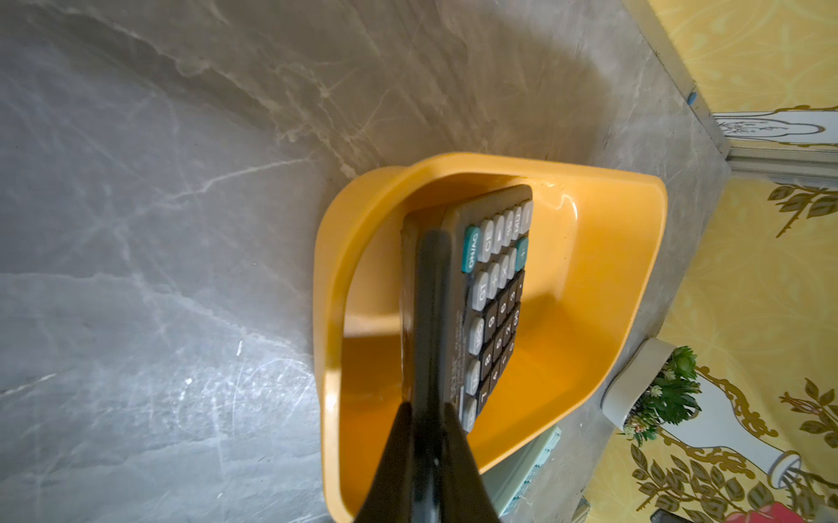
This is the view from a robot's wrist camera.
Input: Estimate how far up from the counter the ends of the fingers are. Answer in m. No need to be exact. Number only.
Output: 0.08
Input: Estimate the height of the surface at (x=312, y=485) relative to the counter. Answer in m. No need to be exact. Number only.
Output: 0.00
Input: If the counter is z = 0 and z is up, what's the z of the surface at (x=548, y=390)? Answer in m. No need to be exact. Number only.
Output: 0.05
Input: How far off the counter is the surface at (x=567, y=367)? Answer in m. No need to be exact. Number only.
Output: 0.05
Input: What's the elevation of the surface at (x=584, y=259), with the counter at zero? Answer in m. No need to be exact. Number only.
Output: 0.02
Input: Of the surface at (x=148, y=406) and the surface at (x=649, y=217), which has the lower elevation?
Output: surface at (x=148, y=406)
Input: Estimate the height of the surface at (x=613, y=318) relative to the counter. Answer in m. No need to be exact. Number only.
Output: 0.06
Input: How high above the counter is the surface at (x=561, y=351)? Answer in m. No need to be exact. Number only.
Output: 0.04
